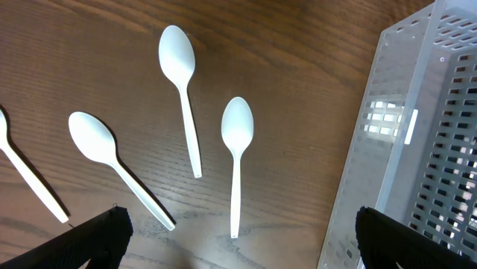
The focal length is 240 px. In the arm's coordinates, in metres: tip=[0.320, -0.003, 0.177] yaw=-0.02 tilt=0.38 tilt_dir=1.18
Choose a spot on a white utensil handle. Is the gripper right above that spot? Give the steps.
White utensil handle: pixel (37, 186)
Spot straight below the gripper: (215, 147)
Offset right in the picture ≈ -0.193 m
Offset up in the picture ≈ -0.042 m
Picture right, in the arm's axes = (cos(yaw), sin(yaw)) = (cos(-0.02), sin(-0.02)) = (1.000, -0.020)
Picture up, in the arm's axes = (-sin(yaw), cos(yaw)) = (0.020, 1.000)
Move = offset right · picture right + offset up · picture up = -0.193 · (1.000, -0.020) + (-0.042) · (0.020, 1.000) = (-0.194, -0.038) m
Target = tip + move = (0.320, -0.003) + (-0.194, -0.038) = (0.126, -0.041) m
Length of the move = √((-0.194)² + (-0.038)²) = 0.198 m
Lined up (within 0.02 m)? 0.198 ≥ 0.02, so no
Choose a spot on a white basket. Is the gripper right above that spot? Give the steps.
White basket: pixel (408, 175)
Spot straight below the gripper: (215, 147)
Offset right in the picture ≈ 0.252 m
Offset up in the picture ≈ -0.040 m
Picture right, in the arm's axes = (cos(yaw), sin(yaw)) = (cos(-0.02), sin(-0.02)) = (1.000, -0.020)
Picture up, in the arm's axes = (-sin(yaw), cos(yaw)) = (0.020, 1.000)
Move = offset right · picture right + offset up · picture up = 0.252 · (1.000, -0.020) + (-0.040) · (0.020, 1.000) = (0.251, -0.045) m
Target = tip + move = (0.320, -0.003) + (0.251, -0.045) = (0.571, -0.048) m
Length of the move = √(0.251² + (-0.045)²) = 0.255 m
Lined up (within 0.02 m)? 0.255 ≥ 0.02, so no
